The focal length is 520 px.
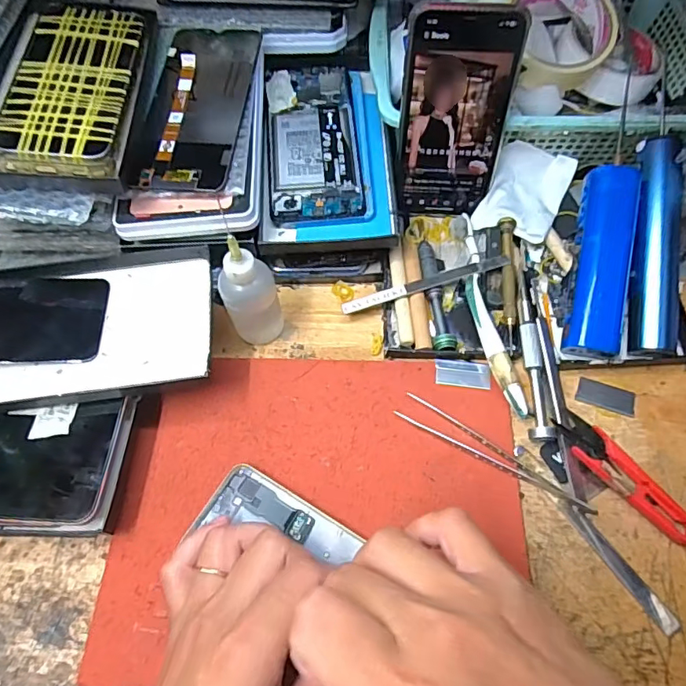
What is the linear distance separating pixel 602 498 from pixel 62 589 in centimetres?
33.8

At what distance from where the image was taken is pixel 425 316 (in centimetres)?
37.7

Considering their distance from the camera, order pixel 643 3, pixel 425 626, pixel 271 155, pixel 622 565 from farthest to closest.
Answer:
pixel 643 3, pixel 271 155, pixel 622 565, pixel 425 626

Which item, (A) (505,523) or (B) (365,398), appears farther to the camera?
(B) (365,398)

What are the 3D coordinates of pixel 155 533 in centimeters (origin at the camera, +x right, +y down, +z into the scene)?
(-11.6, 11.8, 31.9)

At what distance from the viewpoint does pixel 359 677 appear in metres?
0.17

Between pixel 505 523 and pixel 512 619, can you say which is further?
pixel 505 523

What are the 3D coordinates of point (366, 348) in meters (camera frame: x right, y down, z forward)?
(0.018, 0.004, 0.380)

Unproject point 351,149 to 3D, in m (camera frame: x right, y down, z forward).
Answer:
(0.006, -0.150, 0.398)

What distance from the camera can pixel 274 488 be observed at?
0.33 meters

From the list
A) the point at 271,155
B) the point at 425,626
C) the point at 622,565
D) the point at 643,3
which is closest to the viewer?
the point at 425,626

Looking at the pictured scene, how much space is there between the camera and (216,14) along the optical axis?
40.9 centimetres

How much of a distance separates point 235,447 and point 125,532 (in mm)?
83

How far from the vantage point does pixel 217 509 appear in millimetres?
320

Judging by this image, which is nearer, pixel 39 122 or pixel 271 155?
pixel 39 122

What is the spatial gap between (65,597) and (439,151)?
1.273 ft

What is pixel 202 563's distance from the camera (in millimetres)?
272

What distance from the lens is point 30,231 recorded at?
0.36m

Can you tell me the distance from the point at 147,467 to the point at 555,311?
0.31m

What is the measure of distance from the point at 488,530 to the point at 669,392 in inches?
6.52

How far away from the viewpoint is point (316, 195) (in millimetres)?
384

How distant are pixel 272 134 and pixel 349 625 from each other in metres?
0.35

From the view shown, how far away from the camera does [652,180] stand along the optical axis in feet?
1.19
